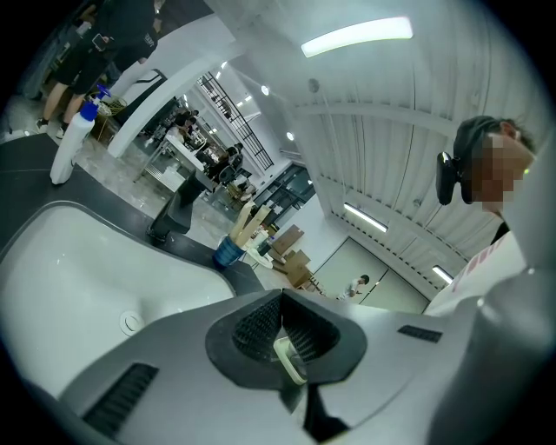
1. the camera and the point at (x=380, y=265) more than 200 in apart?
No.
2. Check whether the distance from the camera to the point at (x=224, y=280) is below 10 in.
No.
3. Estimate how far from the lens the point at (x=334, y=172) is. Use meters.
About 2.983 m from the camera.
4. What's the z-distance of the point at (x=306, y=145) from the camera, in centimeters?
Depth: 270.9 cm.
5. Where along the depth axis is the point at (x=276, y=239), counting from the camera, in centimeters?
Estimated at 524.1 cm.
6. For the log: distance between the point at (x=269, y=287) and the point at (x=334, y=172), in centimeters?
Around 303.7 cm.
